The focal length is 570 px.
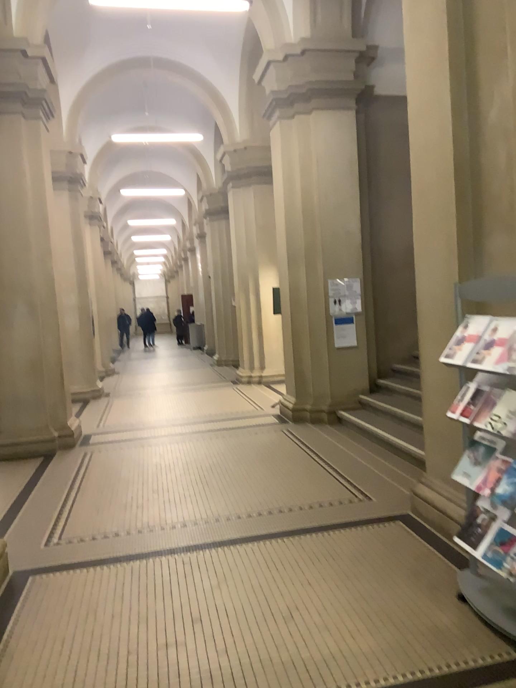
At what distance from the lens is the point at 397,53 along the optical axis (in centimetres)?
388

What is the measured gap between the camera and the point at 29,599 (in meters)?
3.09

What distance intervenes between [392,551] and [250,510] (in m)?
1.18

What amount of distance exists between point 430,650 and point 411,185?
268 centimetres

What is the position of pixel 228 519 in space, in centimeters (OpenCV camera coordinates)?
(-21, 132, 411)

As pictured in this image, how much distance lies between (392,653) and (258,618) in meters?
0.67

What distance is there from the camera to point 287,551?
352 cm

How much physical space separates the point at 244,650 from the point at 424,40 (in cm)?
345

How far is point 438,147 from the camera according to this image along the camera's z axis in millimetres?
3498

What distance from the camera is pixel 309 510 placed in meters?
4.17

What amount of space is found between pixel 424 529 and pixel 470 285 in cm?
175

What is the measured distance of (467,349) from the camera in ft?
8.65

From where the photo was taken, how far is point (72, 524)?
13.6 feet

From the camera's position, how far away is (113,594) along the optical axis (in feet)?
10.2

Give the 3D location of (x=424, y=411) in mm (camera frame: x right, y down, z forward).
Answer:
(1169, 521, 3971)

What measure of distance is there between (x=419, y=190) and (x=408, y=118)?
451 millimetres

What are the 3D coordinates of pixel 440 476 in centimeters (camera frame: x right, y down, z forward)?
(123, 93, 382)

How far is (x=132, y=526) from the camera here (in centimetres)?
406
